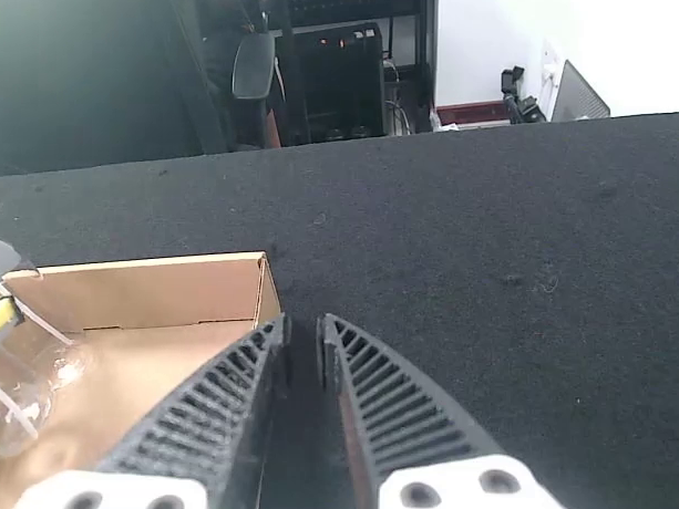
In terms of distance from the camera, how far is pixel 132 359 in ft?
0.946

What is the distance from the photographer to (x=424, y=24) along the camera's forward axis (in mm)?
1922

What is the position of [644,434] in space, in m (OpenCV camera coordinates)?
(0.134, 0.079, 0.225)

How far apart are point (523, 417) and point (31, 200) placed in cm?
39.8

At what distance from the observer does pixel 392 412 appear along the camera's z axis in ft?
0.307

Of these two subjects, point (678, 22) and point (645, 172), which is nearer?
point (645, 172)

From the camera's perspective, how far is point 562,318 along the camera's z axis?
0.891 feet

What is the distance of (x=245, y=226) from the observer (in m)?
0.355

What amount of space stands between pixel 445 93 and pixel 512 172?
5.564 ft

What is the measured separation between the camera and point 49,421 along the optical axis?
0.267 metres

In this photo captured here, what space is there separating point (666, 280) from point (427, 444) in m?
0.256

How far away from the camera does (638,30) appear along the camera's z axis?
0.844 metres

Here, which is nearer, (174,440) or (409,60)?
(174,440)

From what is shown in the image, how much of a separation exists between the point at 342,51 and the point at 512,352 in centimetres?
159.5

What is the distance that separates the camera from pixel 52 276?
0.265m

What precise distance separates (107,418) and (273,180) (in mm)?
200

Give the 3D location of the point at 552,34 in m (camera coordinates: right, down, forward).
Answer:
(0.549, -0.568, 1.300)

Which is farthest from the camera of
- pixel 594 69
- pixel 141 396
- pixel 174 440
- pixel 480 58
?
pixel 480 58

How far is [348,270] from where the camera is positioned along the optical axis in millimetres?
313

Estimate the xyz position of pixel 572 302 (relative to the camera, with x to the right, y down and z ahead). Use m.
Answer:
(0.127, 0.026, 0.277)

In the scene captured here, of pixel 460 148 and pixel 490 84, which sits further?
pixel 490 84

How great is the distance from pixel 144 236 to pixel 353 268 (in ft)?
0.523

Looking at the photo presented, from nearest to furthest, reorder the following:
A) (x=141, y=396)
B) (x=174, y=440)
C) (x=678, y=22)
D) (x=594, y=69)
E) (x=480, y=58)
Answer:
(x=174, y=440), (x=141, y=396), (x=678, y=22), (x=594, y=69), (x=480, y=58)
